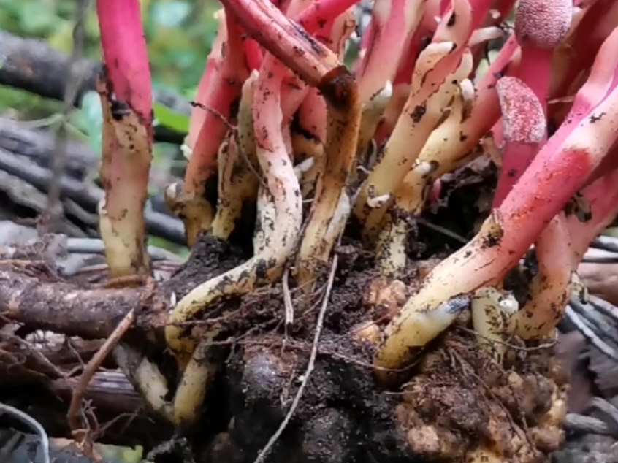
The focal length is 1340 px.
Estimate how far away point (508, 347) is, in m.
0.269
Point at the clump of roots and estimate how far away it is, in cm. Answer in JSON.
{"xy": [369, 418], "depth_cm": 25.9}
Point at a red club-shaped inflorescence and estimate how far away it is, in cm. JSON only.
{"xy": [121, 29], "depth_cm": 29.4}
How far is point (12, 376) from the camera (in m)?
0.316
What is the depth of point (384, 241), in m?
0.277
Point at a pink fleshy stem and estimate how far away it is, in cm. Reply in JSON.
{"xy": [274, 42], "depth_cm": 24.6}
